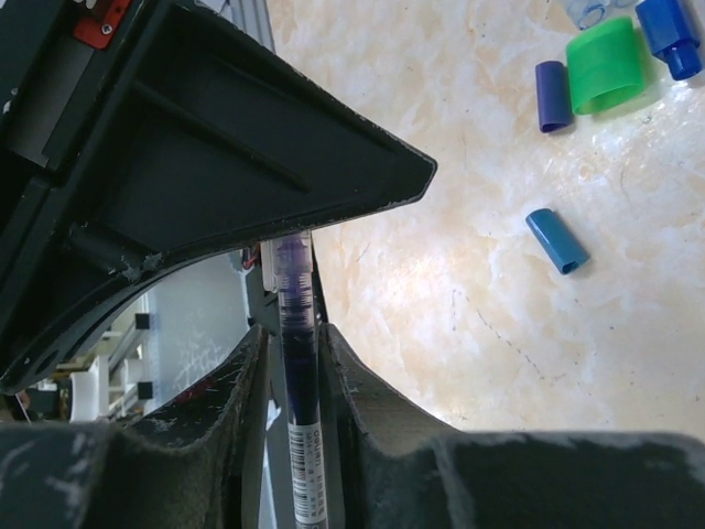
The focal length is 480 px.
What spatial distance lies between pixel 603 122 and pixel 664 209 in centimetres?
4.7

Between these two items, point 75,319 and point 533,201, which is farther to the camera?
point 533,201

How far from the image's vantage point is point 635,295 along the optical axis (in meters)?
0.20

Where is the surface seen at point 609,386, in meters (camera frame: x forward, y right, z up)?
(0.206, 0.106, -0.050)

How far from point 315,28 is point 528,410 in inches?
13.85

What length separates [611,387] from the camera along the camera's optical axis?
20.5cm

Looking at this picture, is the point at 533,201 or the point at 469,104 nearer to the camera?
the point at 533,201

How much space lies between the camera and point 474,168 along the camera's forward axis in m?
0.27

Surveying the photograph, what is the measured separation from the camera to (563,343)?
22.3 centimetres

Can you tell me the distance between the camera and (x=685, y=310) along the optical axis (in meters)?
0.19

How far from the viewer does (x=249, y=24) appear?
0.53 m

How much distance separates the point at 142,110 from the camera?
110 millimetres

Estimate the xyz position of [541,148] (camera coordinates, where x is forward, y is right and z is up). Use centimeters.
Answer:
(23.7, 9.0, 5.6)

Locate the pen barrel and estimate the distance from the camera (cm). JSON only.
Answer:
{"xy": [301, 419], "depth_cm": 13.5}

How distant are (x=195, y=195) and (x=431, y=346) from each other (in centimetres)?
20.1

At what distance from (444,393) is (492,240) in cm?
9.1

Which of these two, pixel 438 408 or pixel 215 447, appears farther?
pixel 438 408

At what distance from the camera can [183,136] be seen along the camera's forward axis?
0.378ft
